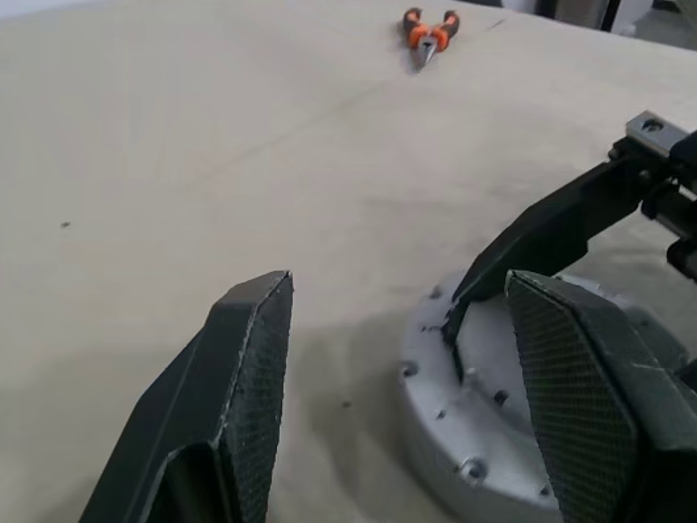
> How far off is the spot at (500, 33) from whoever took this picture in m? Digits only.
0.560
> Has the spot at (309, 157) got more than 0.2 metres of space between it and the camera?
Yep
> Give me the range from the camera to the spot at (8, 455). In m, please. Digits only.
0.174
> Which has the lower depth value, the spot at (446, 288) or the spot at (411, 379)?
spot at (411, 379)
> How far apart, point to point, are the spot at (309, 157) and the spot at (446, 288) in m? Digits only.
0.169
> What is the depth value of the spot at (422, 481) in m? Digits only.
0.166
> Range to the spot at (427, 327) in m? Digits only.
0.179
